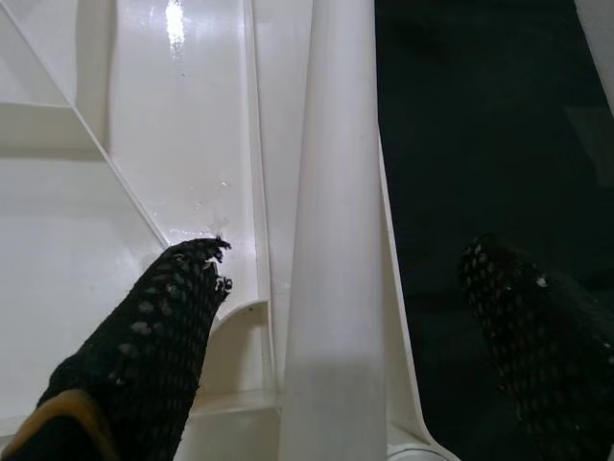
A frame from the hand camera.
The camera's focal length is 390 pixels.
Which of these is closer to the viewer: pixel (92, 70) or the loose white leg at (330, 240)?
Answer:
the loose white leg at (330, 240)
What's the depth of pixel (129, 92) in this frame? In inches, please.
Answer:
6.9 in
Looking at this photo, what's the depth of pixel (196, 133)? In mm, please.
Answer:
175 mm
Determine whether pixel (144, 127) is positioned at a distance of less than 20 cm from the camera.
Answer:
yes
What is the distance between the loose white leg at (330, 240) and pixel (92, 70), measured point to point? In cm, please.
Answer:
15.0 cm
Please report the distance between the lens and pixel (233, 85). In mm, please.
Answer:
182 mm
